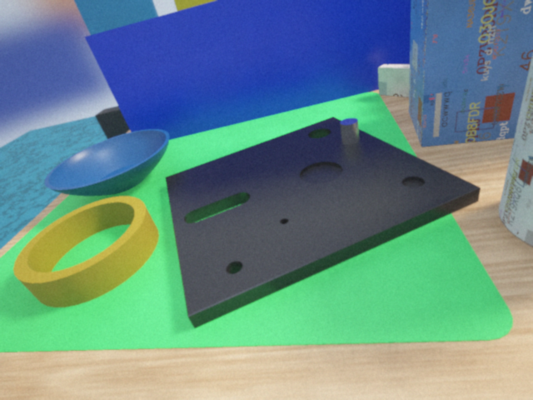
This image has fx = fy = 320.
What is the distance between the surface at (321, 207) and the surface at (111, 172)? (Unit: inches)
10.6
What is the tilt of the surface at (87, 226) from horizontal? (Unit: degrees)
90
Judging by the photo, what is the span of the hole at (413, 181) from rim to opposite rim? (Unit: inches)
0.6
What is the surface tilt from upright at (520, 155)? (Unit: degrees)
0
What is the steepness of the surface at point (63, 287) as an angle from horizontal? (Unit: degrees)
90
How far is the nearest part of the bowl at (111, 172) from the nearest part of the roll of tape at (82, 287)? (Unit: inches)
0.7
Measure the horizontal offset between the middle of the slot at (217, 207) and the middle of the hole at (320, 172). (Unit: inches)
3.4
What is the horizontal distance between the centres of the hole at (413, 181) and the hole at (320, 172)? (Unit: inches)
2.7
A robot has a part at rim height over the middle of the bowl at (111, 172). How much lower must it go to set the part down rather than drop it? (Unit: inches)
1.1
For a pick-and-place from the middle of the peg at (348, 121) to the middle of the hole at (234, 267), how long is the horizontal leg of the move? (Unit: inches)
6.5
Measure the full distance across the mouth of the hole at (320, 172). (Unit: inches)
1.3
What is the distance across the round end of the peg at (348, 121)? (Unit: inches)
0.6
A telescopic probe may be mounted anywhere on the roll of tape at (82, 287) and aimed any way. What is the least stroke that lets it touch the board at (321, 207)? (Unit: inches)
0.6
